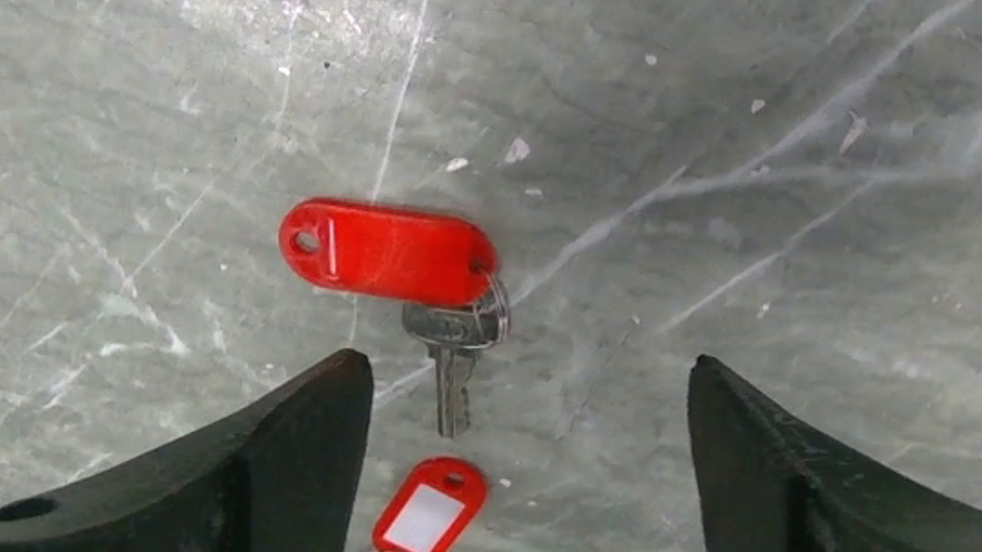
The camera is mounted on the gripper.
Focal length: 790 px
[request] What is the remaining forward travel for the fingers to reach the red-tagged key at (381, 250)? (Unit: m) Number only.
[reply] 0.033
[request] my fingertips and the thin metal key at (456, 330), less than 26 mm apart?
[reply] no
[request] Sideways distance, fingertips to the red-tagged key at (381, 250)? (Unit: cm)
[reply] left by 3.4
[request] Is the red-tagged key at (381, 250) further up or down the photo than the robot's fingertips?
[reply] up
